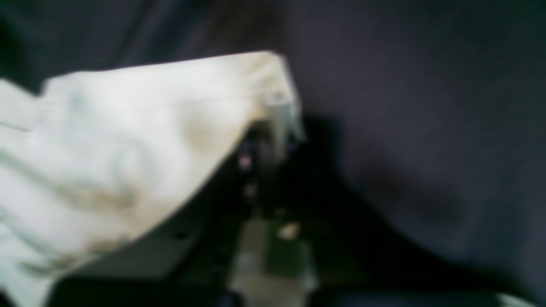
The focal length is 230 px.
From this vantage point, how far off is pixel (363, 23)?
3.9 inches.
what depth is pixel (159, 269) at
1.8 inches.
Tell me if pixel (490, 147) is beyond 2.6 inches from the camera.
Yes.
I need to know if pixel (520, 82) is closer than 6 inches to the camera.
Yes.
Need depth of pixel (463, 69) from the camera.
3.7 inches.
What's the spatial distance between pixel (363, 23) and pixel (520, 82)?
2.6 inches.
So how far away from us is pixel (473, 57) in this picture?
3.6 inches.
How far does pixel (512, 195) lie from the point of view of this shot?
3.9 inches.
